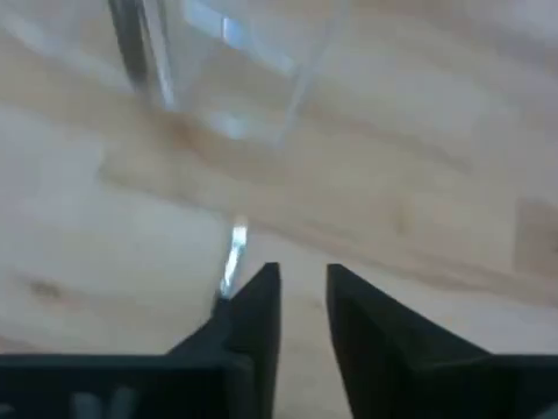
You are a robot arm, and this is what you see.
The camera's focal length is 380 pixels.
1. In terms of depth, which comes first from the camera: point (221, 134) or point (48, 309)?
Point (48, 309).
2. How far away from the viewer does the silver ferrule at (233, 258) sit? A rough figure will do.
7 inches.
3. Where along the depth axis is point (74, 164), counting from the camera? A rough figure will do.
7 inches.
4. What depth would a depth sensor at the camera report for point (356, 30)? A rough figure will do.
8 inches.
5. How far does the camera sit from point (502, 326)? A rough figure will do.
7 inches.
